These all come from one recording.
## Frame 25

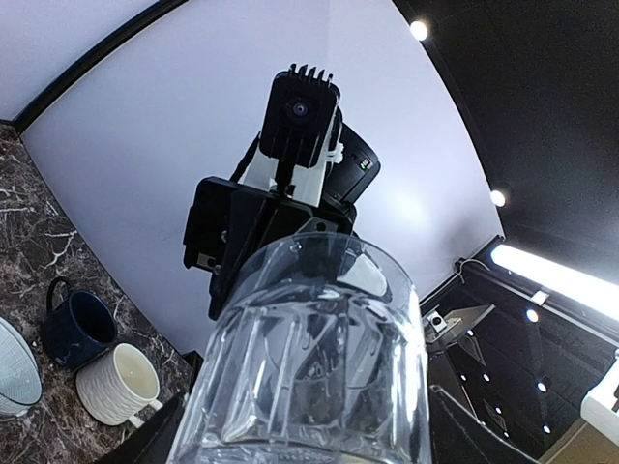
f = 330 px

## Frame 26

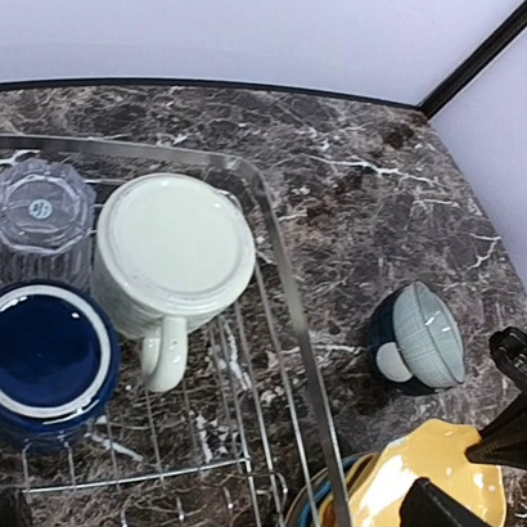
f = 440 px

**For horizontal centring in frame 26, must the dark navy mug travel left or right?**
right

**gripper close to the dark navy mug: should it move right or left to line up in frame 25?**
left

